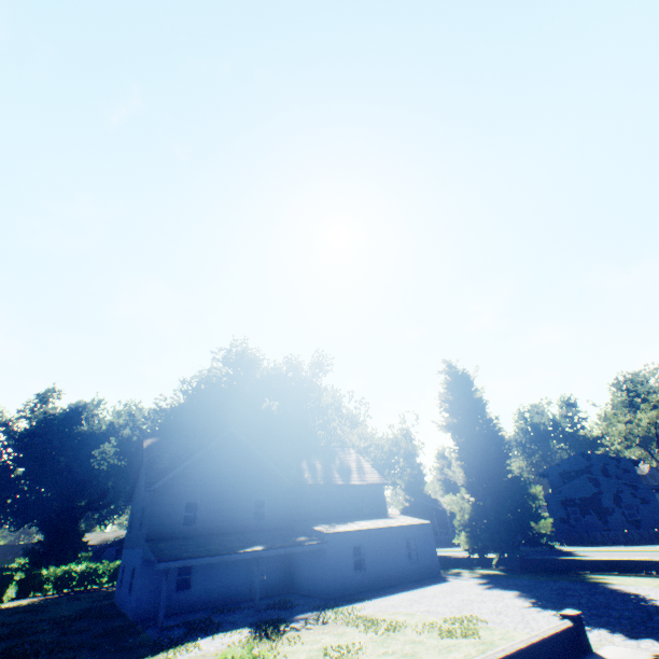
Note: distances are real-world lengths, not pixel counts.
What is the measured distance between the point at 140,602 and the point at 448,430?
79.1ft

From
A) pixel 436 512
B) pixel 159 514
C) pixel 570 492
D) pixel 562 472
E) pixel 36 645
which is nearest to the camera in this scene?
pixel 36 645

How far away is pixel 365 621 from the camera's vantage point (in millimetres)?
15128

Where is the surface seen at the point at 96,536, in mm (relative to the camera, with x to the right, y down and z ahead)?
(-50149, 45339, 73356)

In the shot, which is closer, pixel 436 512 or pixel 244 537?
pixel 244 537

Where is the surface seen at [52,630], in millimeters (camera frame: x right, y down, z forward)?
(-15175, 16663, 18596)

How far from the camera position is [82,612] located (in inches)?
923

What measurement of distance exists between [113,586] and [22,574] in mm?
8531

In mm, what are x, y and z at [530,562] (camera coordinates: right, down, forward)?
(14088, 16599, 24093)

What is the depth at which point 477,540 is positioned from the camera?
81.2ft

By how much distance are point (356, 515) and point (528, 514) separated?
13.2m

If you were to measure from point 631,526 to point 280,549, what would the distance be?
38.2 metres

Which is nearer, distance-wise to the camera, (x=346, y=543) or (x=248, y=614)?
(x=248, y=614)

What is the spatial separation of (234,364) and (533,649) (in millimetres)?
43531

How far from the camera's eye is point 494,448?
89.9 ft

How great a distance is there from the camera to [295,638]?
1365 cm

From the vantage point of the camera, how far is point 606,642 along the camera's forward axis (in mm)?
10619

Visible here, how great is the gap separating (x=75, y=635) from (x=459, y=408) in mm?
27481

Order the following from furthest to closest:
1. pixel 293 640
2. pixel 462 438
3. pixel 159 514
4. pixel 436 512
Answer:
pixel 436 512 → pixel 462 438 → pixel 159 514 → pixel 293 640

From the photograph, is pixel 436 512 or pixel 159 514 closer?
pixel 159 514

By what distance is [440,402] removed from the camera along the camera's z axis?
3195 cm

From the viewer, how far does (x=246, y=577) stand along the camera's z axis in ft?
76.2

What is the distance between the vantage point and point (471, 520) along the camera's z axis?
80.4ft
